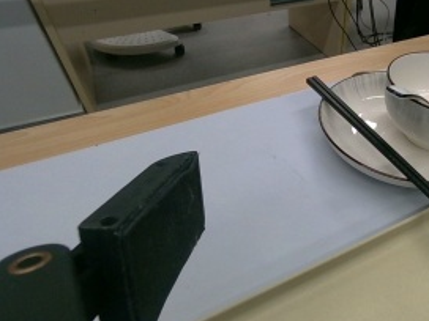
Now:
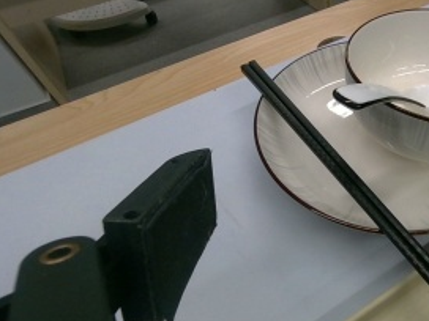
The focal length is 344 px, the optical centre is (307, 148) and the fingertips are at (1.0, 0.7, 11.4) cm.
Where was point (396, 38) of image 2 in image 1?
[419, 69]
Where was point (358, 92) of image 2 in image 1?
[400, 89]
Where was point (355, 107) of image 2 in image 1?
[399, 96]
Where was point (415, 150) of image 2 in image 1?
out of view
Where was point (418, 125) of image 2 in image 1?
out of view
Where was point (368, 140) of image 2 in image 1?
[397, 134]
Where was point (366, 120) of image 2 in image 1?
[399, 117]
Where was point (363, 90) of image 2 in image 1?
[403, 89]
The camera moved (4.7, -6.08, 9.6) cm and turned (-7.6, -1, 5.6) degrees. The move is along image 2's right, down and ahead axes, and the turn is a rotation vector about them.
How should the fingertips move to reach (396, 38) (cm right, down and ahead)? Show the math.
Match in image 1: (419, 69)
Lens distortion: small
With the camera's turn undone = (419, 69) rotated by (7.6, 1, -5.6) degrees = (420, 7)
Shift in y = 7 − 38 = -31 px
Pixels from centre = 7 − 148 = -141 px
Depth = (focal length × move down − pixels from centre × move ahead) ÷ shift = (344 × (-6.08) − (-141) × 9.6) ÷ (-31) = (-2091.52 − (-1353.6)) ÷ (-31) = -737.92 ÷ (-31) = 23.8 cm
Right of the camera = (x − centre x) × depth ÷ focal length = (396 − 307) × 23.8 ÷ 344 = 6.2 cm
Down from the camera = (y − centre y) × depth ÷ focal length = (38 − 148) × 23.8 ÷ 344 = -7.6 cm
From the fingertips = (right, down, depth) − fingertips = (6.2, -7.6, 23.8) − (1.0, 0.7, 11.4) = (5.2, -8.3, 12.4) cm
Between the fingers? no
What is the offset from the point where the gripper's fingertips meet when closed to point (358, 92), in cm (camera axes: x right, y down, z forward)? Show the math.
Match in image 1: (400, 89)
Lens distortion: small
With the camera's turn undone = (400, 89) rotated by (7.6, 1, -5.6) degrees = (401, 31)
Shift in y = 31 − 92 = -61 px
Pixels from centre = 31 − 148 = -117 px
Depth = (focal length × move down − pixels from centre × move ahead) ÷ shift = (344 × (-6.08) − (-117) × 9.6) ÷ (-61) = (-2091.52 − (-1123.2)) ÷ (-61) = -968.32 ÷ (-61) = 15.9 cm
Right of the camera = (x − centre x) × depth ÷ focal length = (358 − 307) × 15.9 ÷ 344 = 2.4 cm
Down from the camera = (y − centre y) × depth ÷ focal length = (92 − 148) × 15.9 ÷ 344 = -2.6 cm
From the fingertips = (right, down, depth) − fingertips = (2.4, -2.6, 15.9) − (1.0, 0.7, 11.4) = (1.4, -3.3, 4.5) cm
Between the fingers? no
